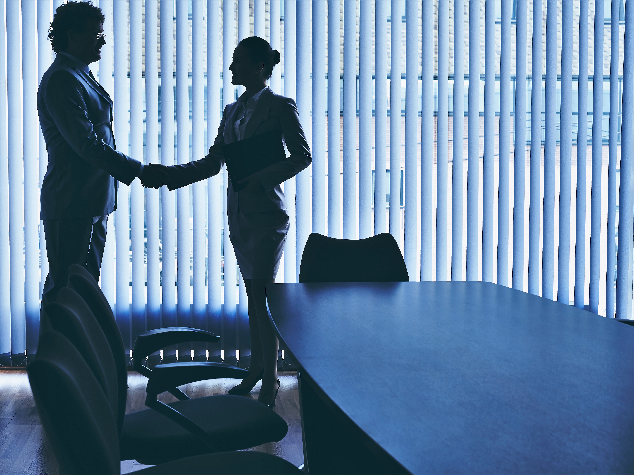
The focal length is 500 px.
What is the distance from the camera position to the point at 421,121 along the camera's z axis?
327 cm

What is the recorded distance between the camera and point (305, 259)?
2347mm

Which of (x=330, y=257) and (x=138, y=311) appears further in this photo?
(x=138, y=311)

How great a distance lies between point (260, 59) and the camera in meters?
2.56

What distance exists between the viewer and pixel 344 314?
1.47m

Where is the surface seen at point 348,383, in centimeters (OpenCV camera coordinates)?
(5, 26, 89)

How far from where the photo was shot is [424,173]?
328 centimetres

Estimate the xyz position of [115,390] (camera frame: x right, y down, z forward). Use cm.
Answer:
(-47, 36, 117)

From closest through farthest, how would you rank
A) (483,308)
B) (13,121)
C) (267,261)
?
(483,308)
(267,261)
(13,121)

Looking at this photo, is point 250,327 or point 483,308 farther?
point 250,327

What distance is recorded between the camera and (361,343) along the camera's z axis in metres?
1.15

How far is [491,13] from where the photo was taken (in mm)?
3251

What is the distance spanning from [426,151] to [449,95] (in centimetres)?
41

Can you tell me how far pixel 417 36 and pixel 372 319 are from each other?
2420 mm

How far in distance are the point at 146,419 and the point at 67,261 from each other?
1085 mm

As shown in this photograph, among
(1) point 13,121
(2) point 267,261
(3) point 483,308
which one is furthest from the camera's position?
(1) point 13,121

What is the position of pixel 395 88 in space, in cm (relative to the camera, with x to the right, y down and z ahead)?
(50, -95, 322)

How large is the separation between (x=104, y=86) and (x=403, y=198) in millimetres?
2008

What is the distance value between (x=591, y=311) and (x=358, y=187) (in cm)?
174

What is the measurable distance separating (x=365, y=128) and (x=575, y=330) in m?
2.19

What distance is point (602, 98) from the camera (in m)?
3.32

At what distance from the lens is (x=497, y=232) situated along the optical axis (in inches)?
132

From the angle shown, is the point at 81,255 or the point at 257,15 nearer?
the point at 81,255
